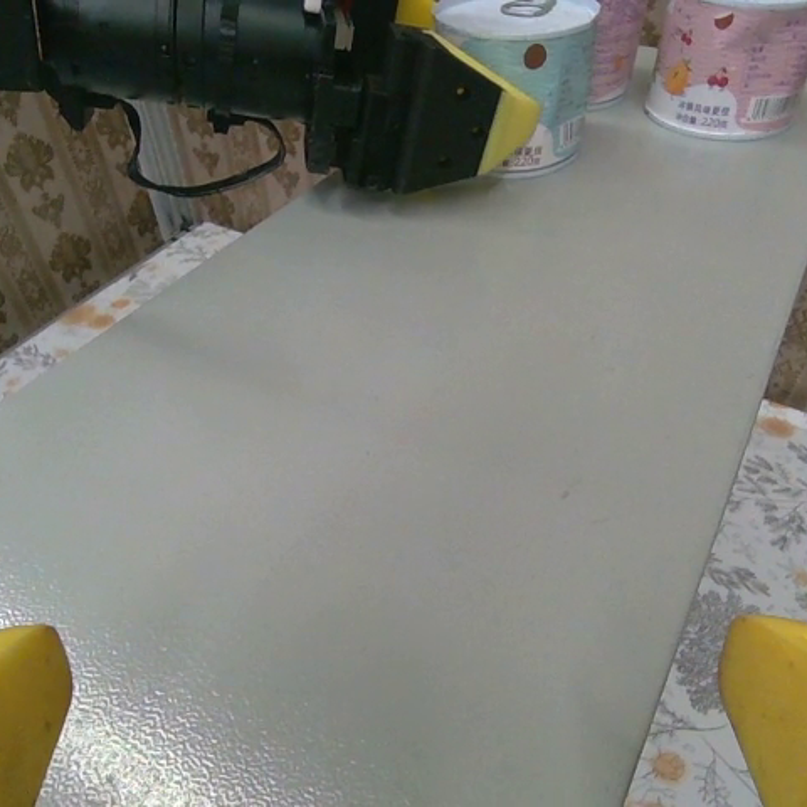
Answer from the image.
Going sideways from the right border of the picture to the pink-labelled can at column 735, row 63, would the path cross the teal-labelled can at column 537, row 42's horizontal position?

no

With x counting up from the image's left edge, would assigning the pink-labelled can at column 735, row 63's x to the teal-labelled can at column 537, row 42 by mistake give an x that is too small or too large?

too large

